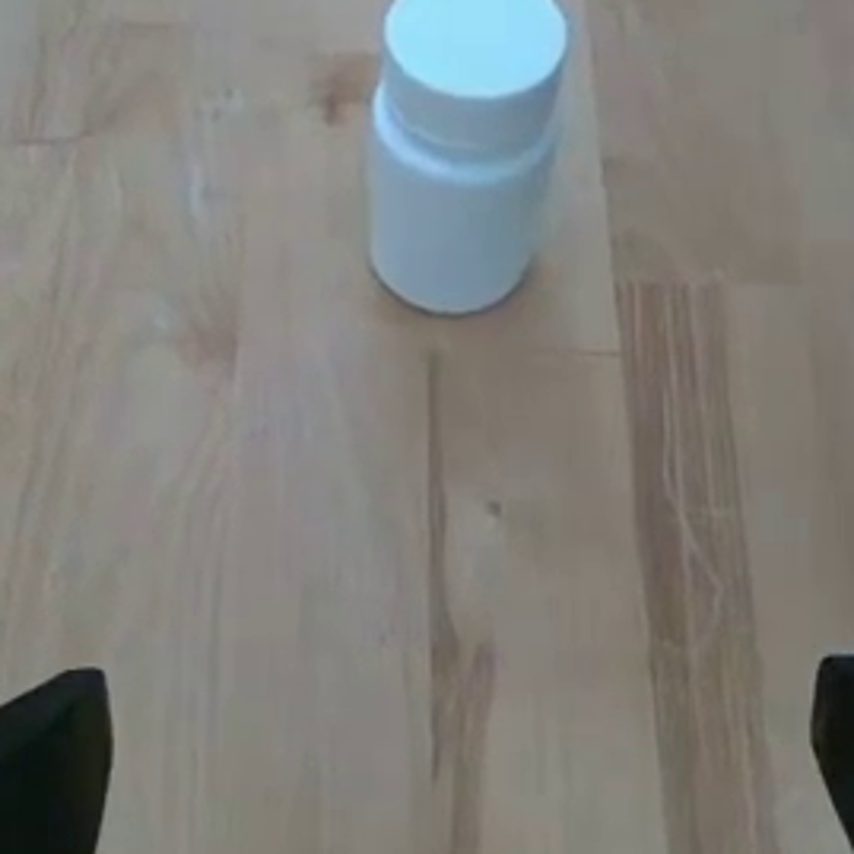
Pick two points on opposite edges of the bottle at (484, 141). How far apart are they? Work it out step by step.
Real size ≈ 3.8 cm
Endpoints: (373, 130), (553, 149)
Apparent size = √((553 − 373)² + (149 − 130)²) = 181 px
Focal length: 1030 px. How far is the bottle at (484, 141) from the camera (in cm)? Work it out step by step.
Distance from the camera = focal length × real size ÷ apparent size = 1030 × 3.8 ÷ 181 = 21.6 cm
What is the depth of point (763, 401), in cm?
24.7
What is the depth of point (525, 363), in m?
0.250
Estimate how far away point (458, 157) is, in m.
0.208
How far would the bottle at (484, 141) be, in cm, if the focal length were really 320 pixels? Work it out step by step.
Distance from the camera = focal length × real size ÷ apparent size = 320 × 3.8 ÷ 181 = 6.7 cm
